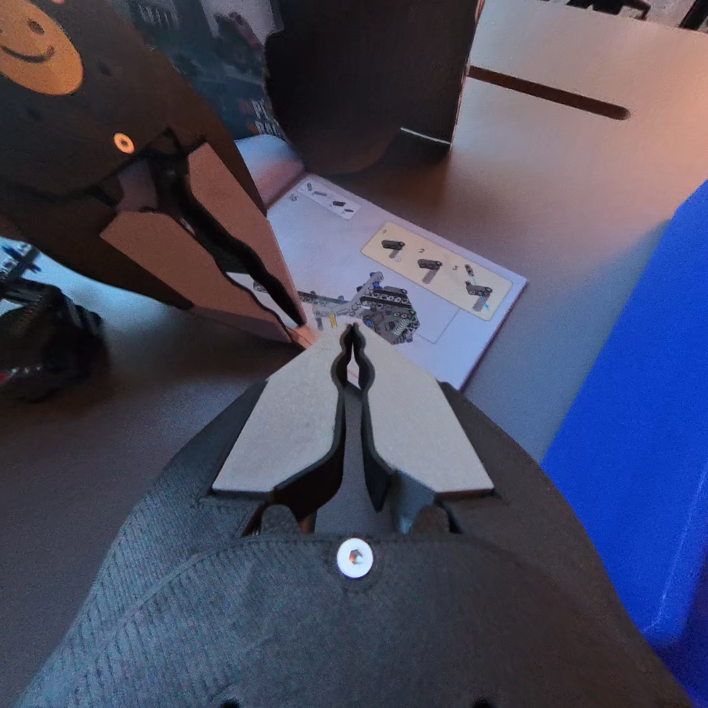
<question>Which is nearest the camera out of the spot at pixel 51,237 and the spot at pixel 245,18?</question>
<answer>the spot at pixel 51,237</answer>
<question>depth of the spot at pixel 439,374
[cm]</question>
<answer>about 10.0 centimeters</answer>
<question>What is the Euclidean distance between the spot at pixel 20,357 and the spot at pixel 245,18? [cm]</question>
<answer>about 23.4 centimeters</answer>
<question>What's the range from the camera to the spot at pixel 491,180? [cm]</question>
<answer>about 23.9 centimeters</answer>
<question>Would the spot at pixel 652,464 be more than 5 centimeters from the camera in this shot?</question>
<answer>yep</answer>
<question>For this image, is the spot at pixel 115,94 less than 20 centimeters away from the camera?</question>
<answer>yep</answer>
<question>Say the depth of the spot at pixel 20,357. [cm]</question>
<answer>about 16.4 centimeters</answer>
